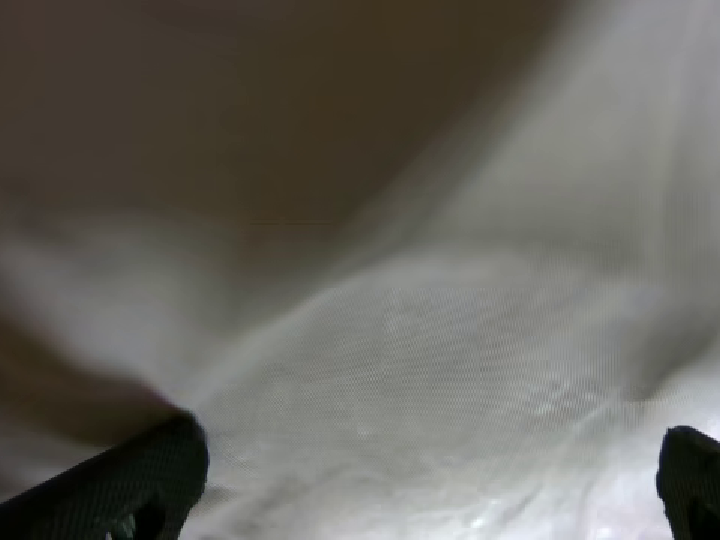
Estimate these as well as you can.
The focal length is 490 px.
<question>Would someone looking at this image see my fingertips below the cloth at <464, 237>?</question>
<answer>yes</answer>
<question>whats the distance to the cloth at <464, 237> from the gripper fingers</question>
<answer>4.4 cm</answer>
